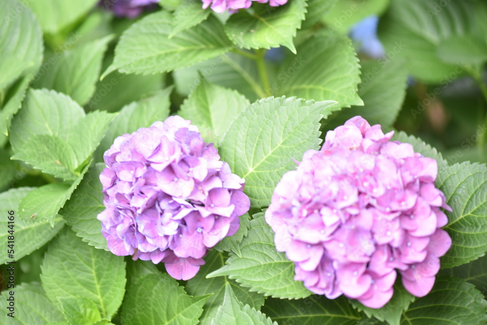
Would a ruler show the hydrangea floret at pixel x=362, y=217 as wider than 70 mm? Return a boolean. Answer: True
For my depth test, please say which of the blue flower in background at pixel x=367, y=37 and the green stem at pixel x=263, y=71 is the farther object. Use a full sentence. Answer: Ranking the blue flower in background at pixel x=367, y=37 and the green stem at pixel x=263, y=71 by depth, the farther comes out as the blue flower in background.
